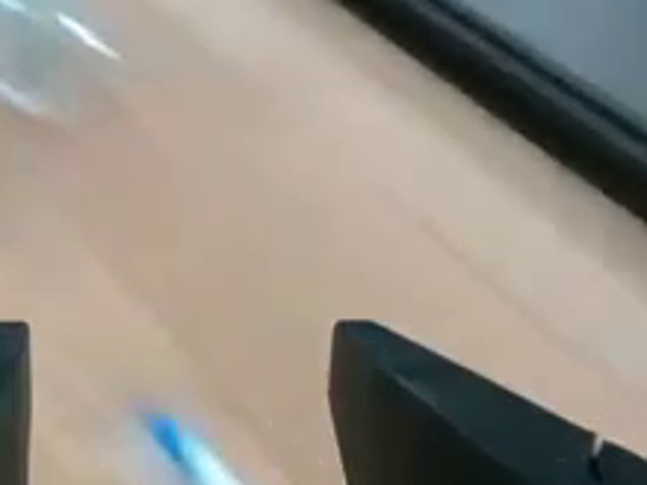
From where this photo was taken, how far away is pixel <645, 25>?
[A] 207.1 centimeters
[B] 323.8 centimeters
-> A
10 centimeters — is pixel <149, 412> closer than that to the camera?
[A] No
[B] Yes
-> A
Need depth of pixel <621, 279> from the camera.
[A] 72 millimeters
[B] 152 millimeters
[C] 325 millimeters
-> C
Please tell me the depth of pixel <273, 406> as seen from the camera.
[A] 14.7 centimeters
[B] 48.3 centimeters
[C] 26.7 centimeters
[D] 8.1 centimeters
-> C
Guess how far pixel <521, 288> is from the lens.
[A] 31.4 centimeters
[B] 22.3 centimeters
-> A
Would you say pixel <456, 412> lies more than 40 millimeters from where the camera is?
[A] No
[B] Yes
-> B
